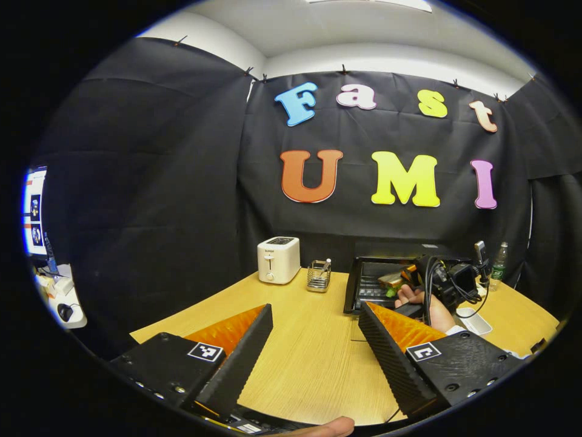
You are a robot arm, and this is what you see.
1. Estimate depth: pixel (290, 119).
It's roughly 978 millimeters from the lens.
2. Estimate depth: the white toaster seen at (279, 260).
It's roughly 642 millimeters from the lens.
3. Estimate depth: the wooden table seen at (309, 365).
It's roughly 255 millimeters from the lens.
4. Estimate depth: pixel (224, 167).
It's roughly 911 millimeters from the lens.
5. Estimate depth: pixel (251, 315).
It's roughly 121 millimeters from the lens.
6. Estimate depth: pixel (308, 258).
It's roughly 903 millimeters from the lens.
